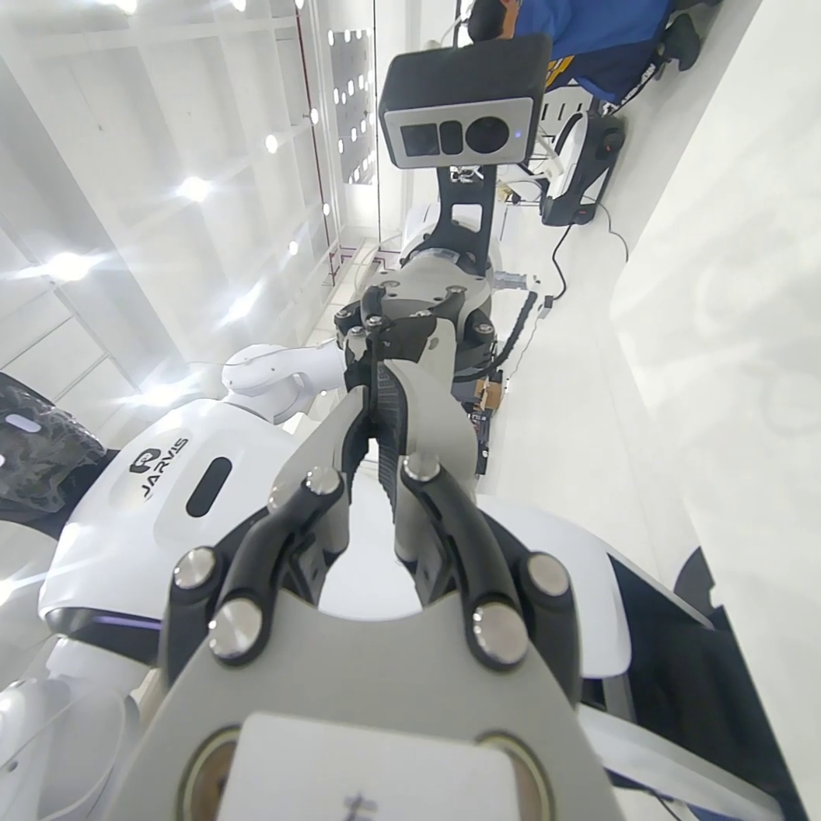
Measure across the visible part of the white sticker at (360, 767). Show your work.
Real size ≈ 3.8 cm
Edge pixels: (232, 767), (511, 767)
Size in pixels = 511 − 232 = 279 px
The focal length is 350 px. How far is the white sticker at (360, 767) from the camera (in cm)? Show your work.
Depth = focal length × real size / size in pixels = 350 × 3.8 / 279 = 4.8 cm
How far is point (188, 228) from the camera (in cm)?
446.8
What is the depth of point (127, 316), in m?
4.07
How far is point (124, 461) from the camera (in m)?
0.41
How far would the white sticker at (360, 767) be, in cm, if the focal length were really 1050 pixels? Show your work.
Depth = focal length × real size / size in pixels = 1050 × 3.8 / 279 = 14.3 cm
